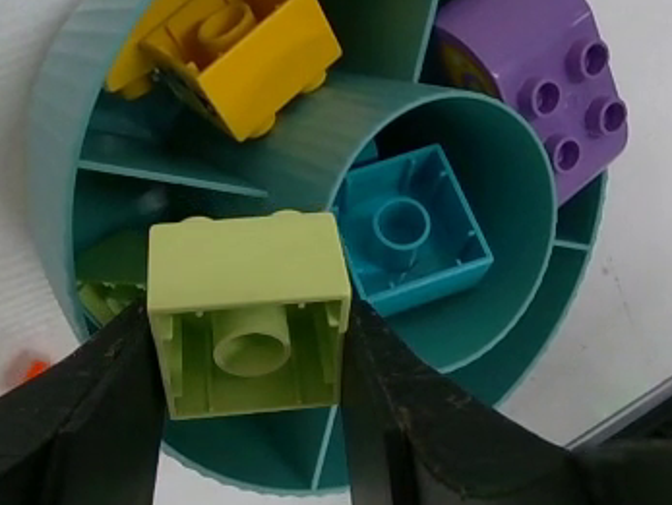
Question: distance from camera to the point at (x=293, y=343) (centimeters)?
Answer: Around 14 cm.

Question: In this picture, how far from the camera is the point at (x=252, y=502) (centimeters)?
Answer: Around 30 cm.

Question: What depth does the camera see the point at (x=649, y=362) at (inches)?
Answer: Around 16 in.

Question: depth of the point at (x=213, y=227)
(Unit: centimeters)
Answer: Around 13 cm.

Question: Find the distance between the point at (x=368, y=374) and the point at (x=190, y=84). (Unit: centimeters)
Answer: Around 8 cm.

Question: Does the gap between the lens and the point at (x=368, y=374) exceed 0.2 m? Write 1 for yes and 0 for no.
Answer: 0

